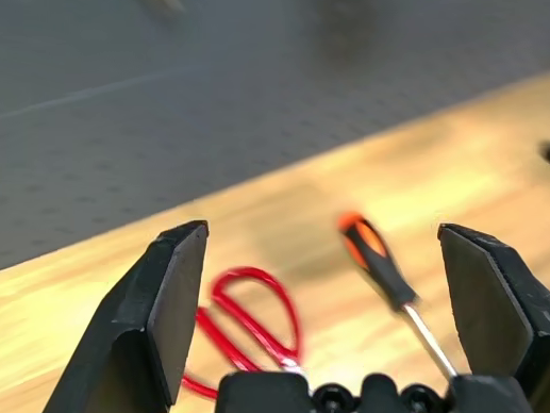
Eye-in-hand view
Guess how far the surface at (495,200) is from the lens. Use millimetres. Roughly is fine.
approximately 350 mm

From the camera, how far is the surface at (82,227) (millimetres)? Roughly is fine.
approximately 337 mm

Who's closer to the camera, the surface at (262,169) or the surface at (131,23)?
the surface at (131,23)

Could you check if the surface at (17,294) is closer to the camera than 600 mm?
yes

